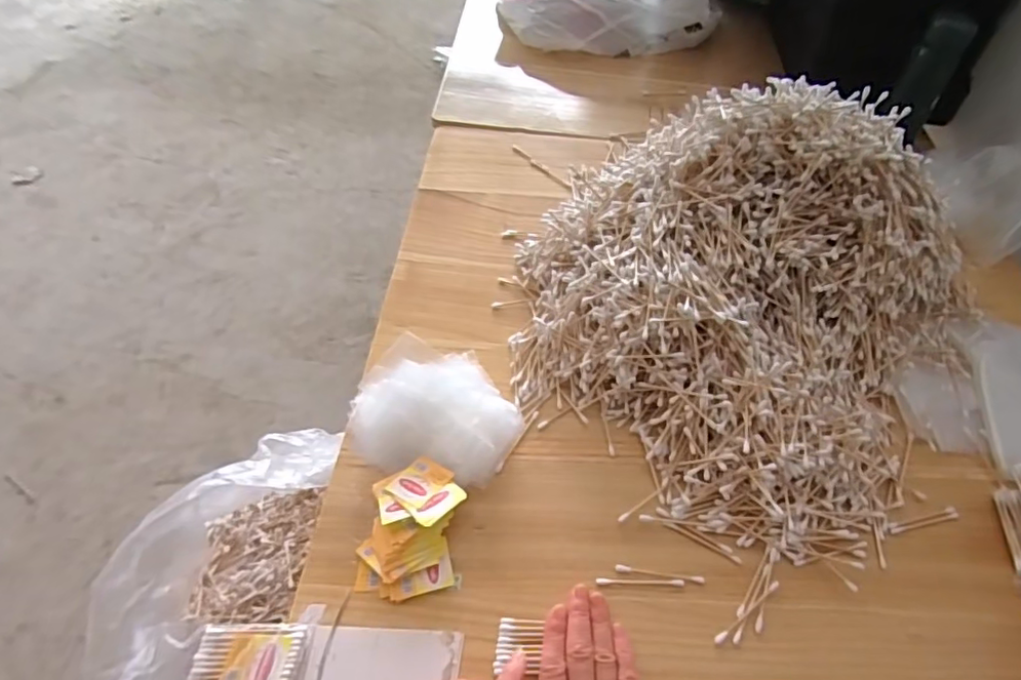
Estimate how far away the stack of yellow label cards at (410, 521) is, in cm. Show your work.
Edge pixels: (414, 462), (414, 598)
True size: about 10.5 cm
Apparent size = 598 - 462 = 136 px
Focal length: about 590 px
Distance from the camera = focal length * true size / apparent size = 590 * 10.5 / 136 = 45.6 cm
